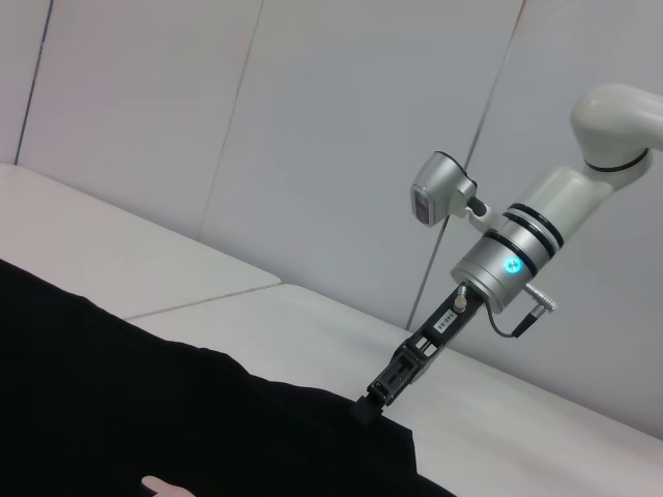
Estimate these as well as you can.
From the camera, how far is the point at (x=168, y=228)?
That's 98.3 centimeters.
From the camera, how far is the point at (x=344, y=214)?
That's 87.7 centimeters.
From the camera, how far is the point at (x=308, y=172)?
That's 89.0 centimeters.
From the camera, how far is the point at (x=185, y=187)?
That's 96.3 centimeters.
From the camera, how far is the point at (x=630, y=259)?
That's 75.5 centimeters.
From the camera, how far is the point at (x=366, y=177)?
That's 85.9 centimeters.
